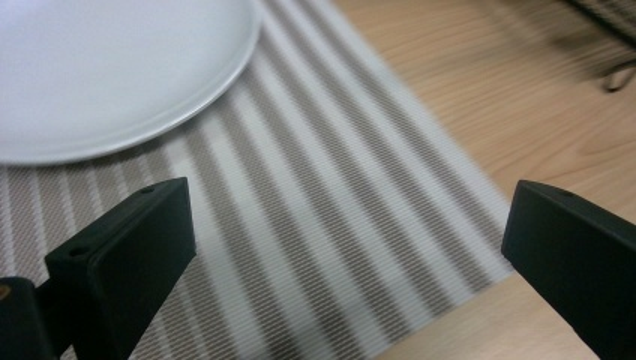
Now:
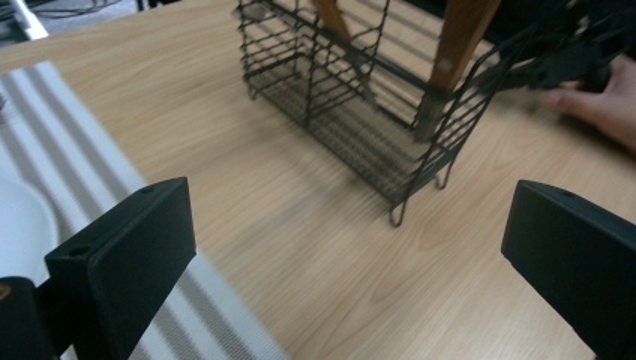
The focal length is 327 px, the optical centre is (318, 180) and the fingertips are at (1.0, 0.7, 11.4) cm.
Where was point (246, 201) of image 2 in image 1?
[435, 35]
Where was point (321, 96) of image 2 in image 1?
out of view
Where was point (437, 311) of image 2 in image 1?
out of view
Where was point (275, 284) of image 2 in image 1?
[470, 110]
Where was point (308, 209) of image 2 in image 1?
[504, 55]
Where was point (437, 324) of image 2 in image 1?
out of view
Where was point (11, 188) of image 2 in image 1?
out of view
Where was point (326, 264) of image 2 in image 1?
[525, 107]
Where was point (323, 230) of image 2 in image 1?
[522, 77]
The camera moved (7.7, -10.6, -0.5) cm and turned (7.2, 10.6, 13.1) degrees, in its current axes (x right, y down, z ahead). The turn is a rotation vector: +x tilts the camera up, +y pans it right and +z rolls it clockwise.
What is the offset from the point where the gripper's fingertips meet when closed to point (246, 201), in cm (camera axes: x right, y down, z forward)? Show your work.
Match in image 1: (435, 35)
Lens distortion: small
With the camera's turn undone = (435, 35) rotated by (-7.2, -10.6, -13.1) degrees = (339, 72)
Parallax in y = 72 - 201 = -129 px
Pixels from centre = 72 - 180 = -108 px
Depth = (focal length × move down - pixels from centre × move ahead) / parallax = (327 × (-10.6) - (-108) × (-0.5)) / (-129) = (-3466.2 - 54) / (-129) = -3520.2 / (-129) = 27.3 cm
Right of the camera = (x - centre x) × depth / focal length = (246 - 318) × 27.3 / 327 = -6.0 cm
Down from the camera = (y - centre y) × depth / focal length = (201 - 180) × 27.3 / 327 = 1.8 cm
From the fingertips = (right, down, depth) - fingertips = (-6.0, 1.8, 27.3) - (1.0, 0.7, 11.4) = (-7.0, 1.1, 15.9) cm
Between the fingers? no
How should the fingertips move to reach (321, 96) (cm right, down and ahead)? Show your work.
Match in image 1: out of view, so can't triangulate
Depth by eye ≈ 35.6 cm
Right of the camera = (x - centre x) × depth / focal length = (321 - 318) × 35.6 / 327 = 0.3 cm
Down from the camera = (y - centre y) × depth / focal length = (96 - 180) × 35.6 / 327 = -9.1 cm
From the fingertips = (right, down, depth) - fingertips = (0.3, -9.1, 35.6) - (1.0, 0.7, 11.4) = (-0.7, -9.8, 24.2) cm
Between the fingers? no
